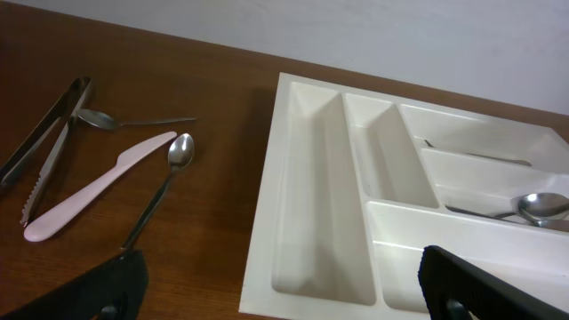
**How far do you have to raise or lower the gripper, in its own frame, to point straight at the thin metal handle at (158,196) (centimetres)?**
8.1 cm down

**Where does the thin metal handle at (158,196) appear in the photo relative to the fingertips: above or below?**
above

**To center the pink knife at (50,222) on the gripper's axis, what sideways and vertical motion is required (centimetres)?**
19.0 cm left, then 7.5 cm down

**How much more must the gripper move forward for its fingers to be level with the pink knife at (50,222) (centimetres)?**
11.4 cm

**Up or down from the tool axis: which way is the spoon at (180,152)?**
down

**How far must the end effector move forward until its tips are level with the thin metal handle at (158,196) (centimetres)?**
16.4 cm

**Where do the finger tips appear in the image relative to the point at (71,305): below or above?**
above

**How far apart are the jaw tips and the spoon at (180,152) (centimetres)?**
24.3 cm

